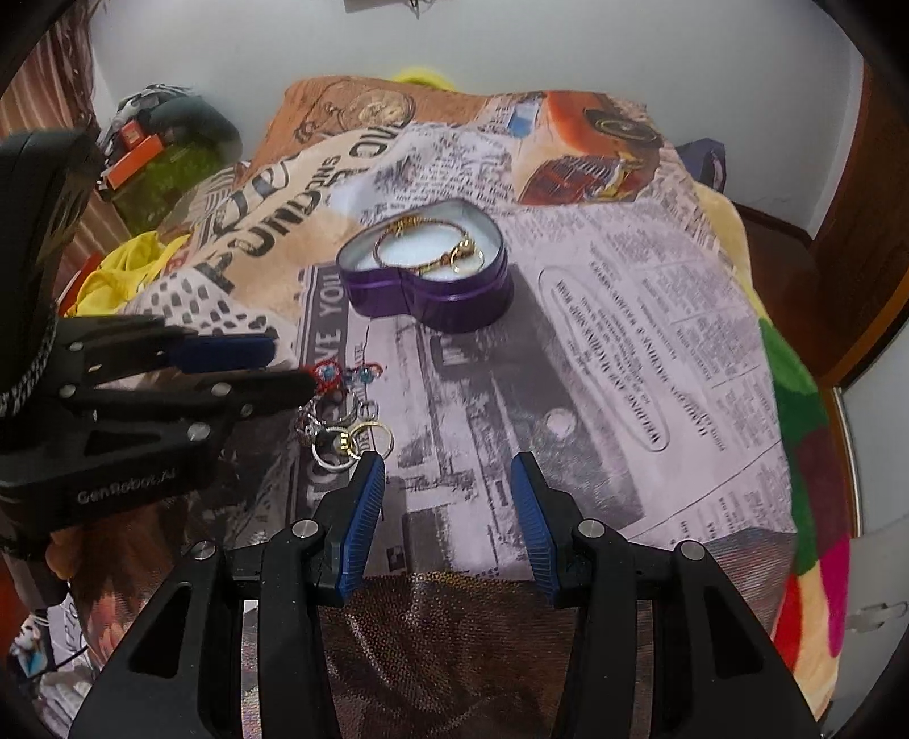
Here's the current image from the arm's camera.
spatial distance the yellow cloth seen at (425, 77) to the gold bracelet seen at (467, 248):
132 cm
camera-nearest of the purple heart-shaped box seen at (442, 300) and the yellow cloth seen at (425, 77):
the purple heart-shaped box
